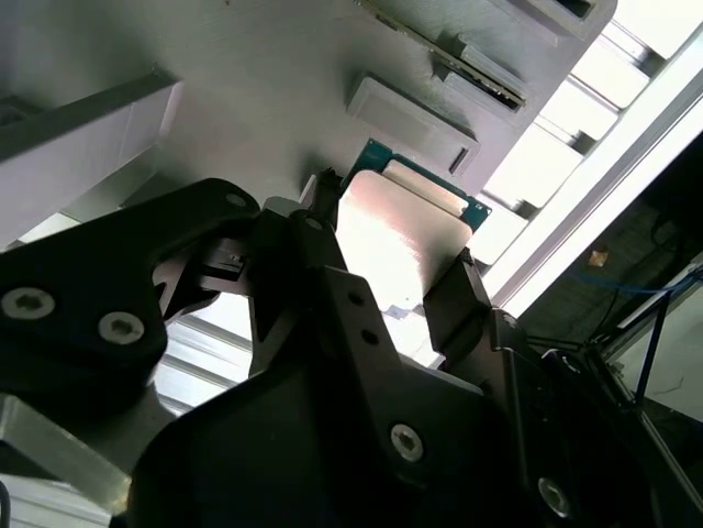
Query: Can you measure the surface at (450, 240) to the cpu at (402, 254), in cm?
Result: about 1.7 centimeters
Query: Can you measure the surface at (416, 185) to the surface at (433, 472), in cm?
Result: about 9.4 centimeters
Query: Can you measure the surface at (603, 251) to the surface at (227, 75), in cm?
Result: about 116.8 centimeters
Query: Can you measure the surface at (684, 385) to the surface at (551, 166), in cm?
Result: about 135.8 centimeters
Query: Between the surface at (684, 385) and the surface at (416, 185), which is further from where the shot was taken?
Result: the surface at (684, 385)
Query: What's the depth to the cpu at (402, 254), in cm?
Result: about 14.3 centimeters
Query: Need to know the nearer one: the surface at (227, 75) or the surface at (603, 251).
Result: the surface at (227, 75)
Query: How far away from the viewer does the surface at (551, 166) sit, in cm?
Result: about 20.5 centimeters
